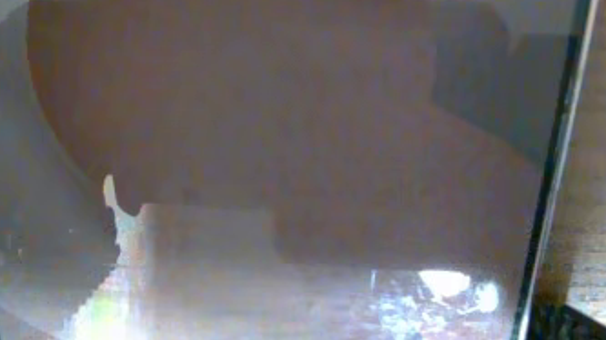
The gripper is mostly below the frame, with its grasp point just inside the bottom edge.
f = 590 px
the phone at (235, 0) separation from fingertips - 0.057 m
